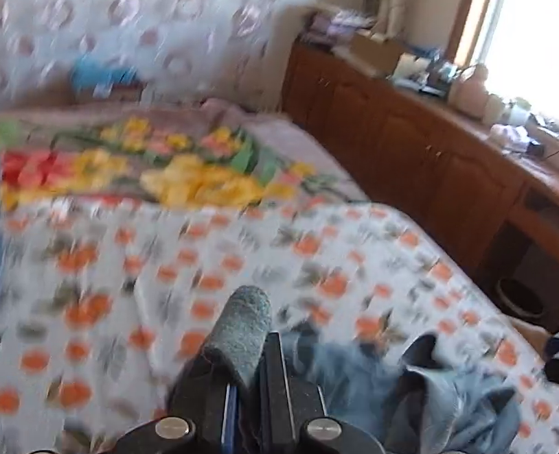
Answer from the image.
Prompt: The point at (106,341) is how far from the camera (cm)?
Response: 29 centimetres.

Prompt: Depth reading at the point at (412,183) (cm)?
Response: 170 centimetres.

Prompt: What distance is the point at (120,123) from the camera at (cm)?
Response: 124 centimetres.

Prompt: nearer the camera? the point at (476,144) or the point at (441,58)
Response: The point at (476,144).

